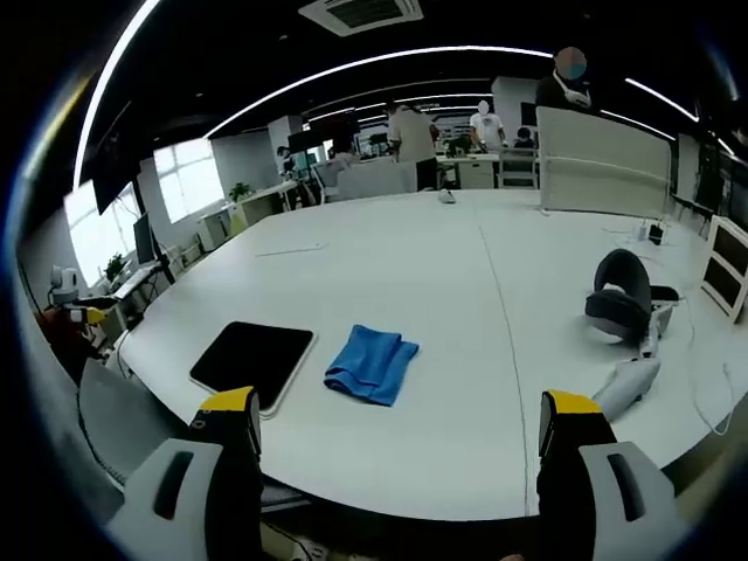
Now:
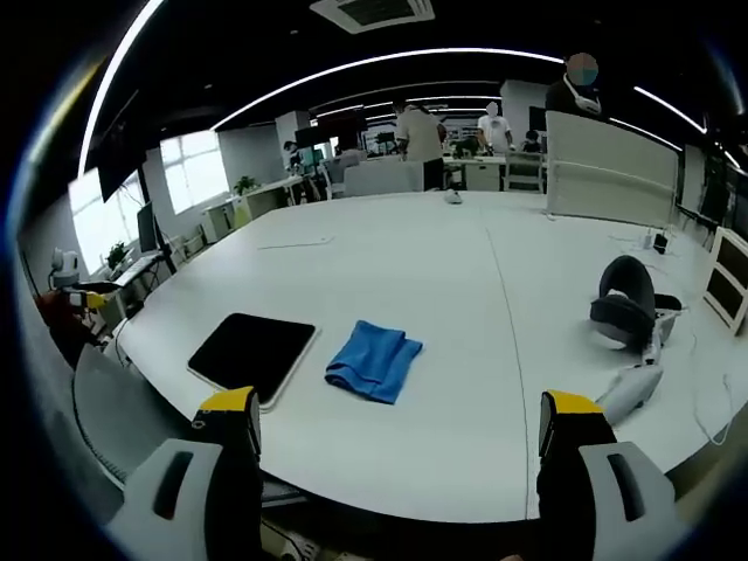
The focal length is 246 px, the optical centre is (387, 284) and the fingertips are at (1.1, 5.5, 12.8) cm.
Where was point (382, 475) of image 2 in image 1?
[381, 477]
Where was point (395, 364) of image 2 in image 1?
[392, 366]
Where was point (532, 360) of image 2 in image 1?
[528, 358]
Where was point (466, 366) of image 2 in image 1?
[462, 366]
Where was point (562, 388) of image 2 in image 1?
[562, 388]
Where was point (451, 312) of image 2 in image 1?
[446, 313]
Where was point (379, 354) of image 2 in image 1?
[376, 358]
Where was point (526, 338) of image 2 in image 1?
[521, 336]
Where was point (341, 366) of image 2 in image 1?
[339, 370]
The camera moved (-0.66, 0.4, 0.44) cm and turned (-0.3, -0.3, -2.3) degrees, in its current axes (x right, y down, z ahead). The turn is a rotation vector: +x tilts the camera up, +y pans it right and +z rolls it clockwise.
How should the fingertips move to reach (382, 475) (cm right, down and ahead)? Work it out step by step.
Same point in image 1: (381, 477)
Lens distortion: too large to triangulate
Depth by eye ~ 18.0 cm
Right of the camera ~ -0.5 cm
Down from the camera ~ 17.9 cm
Offset = (right, down, depth) - fingertips = (-0.5, 17.9, 18.0) - (1.1, 5.5, 12.8) = (-1.6, 12.4, 5.2) cm
Between the fingers? no
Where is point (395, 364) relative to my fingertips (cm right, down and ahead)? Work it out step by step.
Same point in image 1: (392, 366)
Lens distortion: small
Corrected for the turn = (392, 366) rotated by (0.3, 0.3, 2.3) degrees = (390, 365)
Disparity in x = 390 - 395 = -5 px, too small to triangulate
Depth by eye ~ 29.1 cm
Right of the camera ~ 1.0 cm
Down from the camera ~ 9.8 cm
Offset = (right, down, depth) - fingertips = (1.0, 9.8, 29.1) - (1.1, 5.5, 12.8) = (-0.1, 4.3, 16.3) cm
Between the fingers? no
